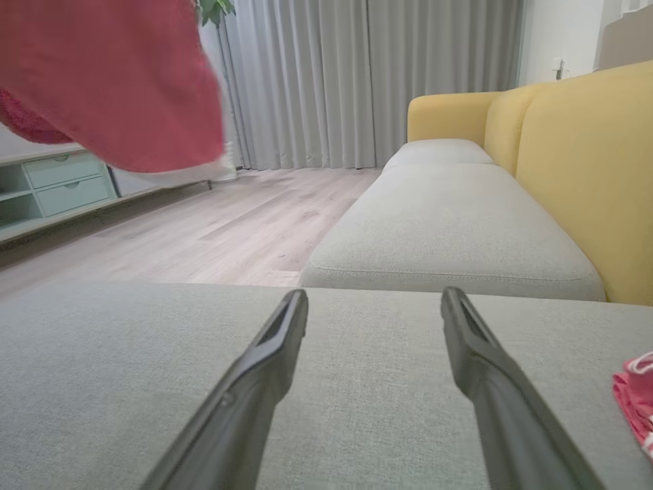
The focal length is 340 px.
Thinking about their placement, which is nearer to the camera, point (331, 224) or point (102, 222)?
point (331, 224)

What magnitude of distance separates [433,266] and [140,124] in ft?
1.549

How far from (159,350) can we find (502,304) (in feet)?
1.296

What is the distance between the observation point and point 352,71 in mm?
3396

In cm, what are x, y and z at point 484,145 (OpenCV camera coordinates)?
(111.2, -70.1, 230.0)

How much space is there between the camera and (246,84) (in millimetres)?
3776

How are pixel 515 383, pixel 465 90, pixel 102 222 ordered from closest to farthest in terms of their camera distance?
pixel 515 383, pixel 102 222, pixel 465 90

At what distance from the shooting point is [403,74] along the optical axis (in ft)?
10.736

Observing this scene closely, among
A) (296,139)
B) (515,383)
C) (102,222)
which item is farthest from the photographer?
(296,139)

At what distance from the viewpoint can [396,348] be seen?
0.317 metres

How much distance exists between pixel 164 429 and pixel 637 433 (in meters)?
0.352

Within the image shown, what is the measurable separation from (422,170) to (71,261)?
1.733 m

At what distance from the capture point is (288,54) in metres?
3.547

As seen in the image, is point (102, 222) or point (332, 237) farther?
point (102, 222)

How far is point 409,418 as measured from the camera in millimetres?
239

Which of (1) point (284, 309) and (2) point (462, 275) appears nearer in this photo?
(1) point (284, 309)

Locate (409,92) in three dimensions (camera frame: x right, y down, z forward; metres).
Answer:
(0.808, -1.485, 3.305)

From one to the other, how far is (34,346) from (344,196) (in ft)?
7.329

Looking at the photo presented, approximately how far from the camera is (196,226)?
7.000 feet

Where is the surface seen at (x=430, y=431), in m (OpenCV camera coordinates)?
(0.075, 0.136, 0.227)

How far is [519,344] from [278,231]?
166.6 cm

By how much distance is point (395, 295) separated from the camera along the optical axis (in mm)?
446

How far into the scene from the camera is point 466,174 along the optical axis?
1.162m
